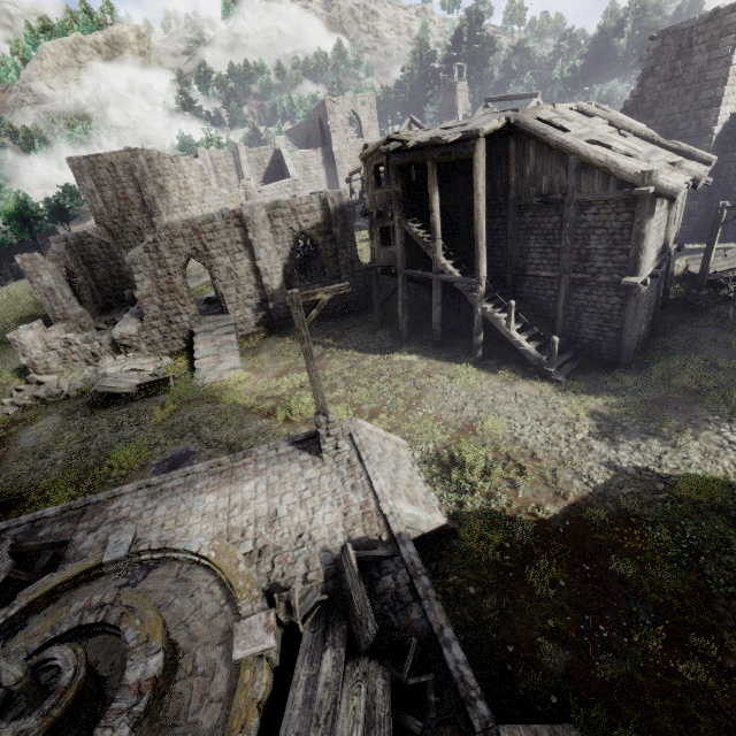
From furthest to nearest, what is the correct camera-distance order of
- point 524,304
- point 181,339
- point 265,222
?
point 181,339 → point 265,222 → point 524,304

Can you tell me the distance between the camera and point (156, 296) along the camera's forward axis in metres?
21.9

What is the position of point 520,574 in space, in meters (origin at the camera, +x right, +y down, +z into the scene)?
(3.49, 4.72, 8.42)

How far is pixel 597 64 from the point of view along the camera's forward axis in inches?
2168

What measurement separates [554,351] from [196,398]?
16.5 metres

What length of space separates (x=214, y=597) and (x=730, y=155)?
3059 centimetres

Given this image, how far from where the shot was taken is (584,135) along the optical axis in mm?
14031

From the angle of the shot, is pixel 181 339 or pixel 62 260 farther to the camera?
pixel 62 260

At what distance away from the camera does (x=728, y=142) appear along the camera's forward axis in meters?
20.0

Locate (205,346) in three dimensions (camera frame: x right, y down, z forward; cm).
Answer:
(-962, -126, 2175)

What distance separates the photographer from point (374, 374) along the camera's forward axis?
17719 mm

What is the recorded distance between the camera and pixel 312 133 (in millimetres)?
53500

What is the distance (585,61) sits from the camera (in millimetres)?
54688

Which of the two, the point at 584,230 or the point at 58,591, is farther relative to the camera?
the point at 584,230

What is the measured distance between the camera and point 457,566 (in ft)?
28.9

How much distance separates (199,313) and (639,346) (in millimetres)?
23534

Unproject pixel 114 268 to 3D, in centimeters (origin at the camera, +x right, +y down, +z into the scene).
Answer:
(-2024, -794, 2938)

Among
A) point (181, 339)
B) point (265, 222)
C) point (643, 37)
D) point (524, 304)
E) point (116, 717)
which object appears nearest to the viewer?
point (116, 717)

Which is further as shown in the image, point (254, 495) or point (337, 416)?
point (337, 416)

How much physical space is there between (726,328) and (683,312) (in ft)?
5.89

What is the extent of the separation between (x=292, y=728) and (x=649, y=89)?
104 ft

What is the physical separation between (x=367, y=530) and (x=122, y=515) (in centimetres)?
674

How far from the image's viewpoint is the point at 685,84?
784 inches
